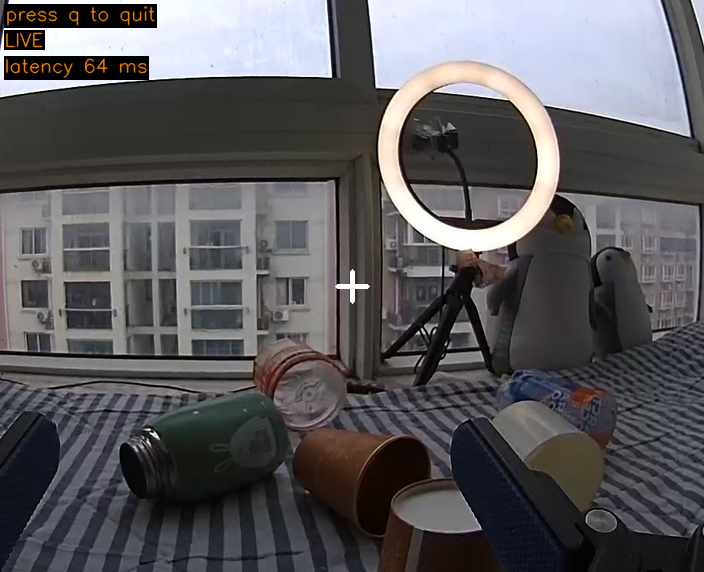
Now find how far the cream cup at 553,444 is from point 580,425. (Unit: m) Just about 0.11 m.
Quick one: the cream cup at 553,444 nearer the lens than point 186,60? yes
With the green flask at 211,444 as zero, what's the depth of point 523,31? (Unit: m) by 0.49 m
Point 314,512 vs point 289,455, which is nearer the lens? Point 314,512 is closer to the camera.
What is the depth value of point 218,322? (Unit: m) Its depth is about 0.75 m.
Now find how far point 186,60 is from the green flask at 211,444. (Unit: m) It's about 0.61 m.
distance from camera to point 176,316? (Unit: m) Point 176,316 sits about 0.74 m away.
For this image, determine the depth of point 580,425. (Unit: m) Depth: 0.38 m.
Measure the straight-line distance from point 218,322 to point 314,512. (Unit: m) The distance is about 0.48 m.
